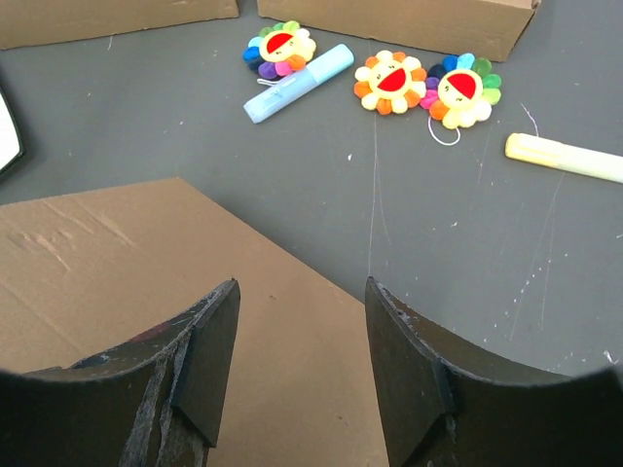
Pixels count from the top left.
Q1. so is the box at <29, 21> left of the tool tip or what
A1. Yes

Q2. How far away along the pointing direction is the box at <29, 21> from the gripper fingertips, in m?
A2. Roughly 0.326 m

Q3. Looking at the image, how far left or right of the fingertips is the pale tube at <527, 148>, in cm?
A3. Right by 19.9 cm

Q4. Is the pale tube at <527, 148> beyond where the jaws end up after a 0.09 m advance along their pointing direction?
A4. Yes

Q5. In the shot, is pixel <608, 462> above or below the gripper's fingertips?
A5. Below

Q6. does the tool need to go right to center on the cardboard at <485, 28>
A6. Yes

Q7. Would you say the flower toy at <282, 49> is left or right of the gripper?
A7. Left

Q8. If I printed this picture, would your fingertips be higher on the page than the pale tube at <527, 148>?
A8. No

